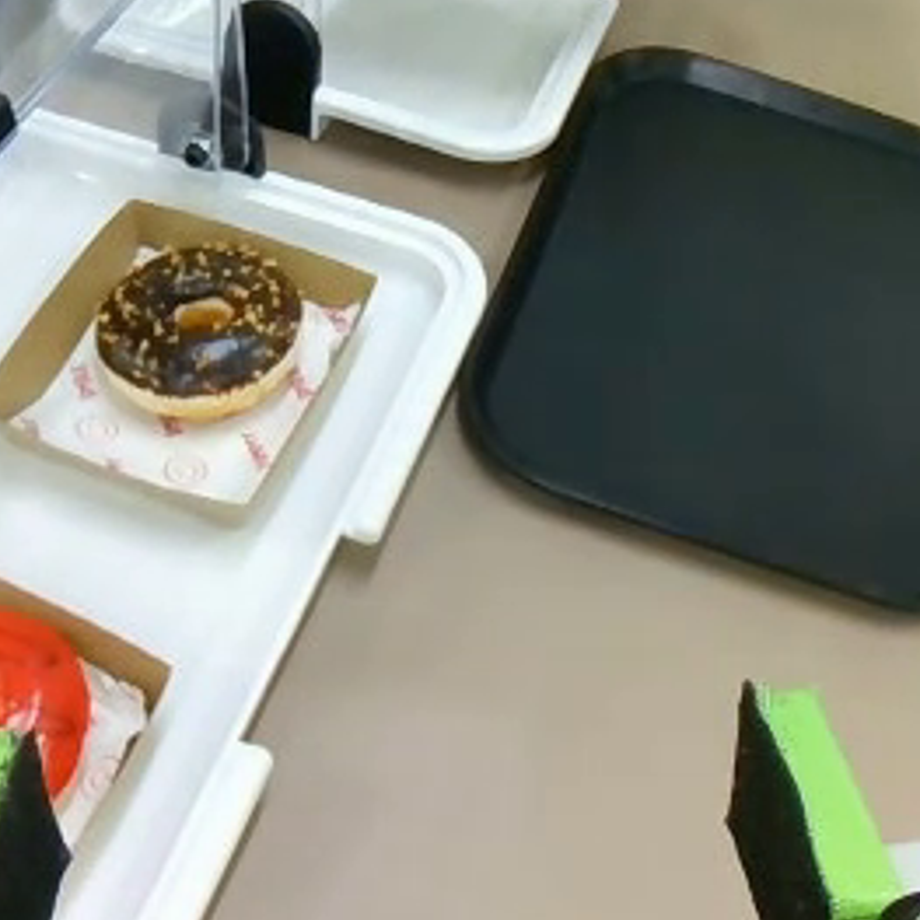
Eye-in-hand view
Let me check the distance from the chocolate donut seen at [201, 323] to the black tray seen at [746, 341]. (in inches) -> 10.5
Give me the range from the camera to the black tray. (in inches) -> 23.8
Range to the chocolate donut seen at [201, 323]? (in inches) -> 22.0
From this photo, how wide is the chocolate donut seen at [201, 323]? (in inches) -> 3.5
